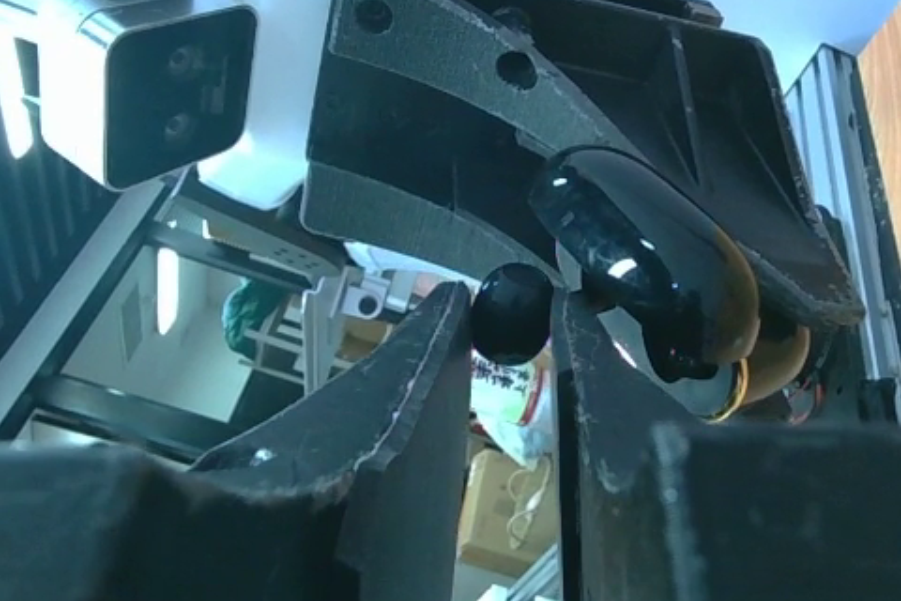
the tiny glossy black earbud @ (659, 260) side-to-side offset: Right: 2.5 centimetres
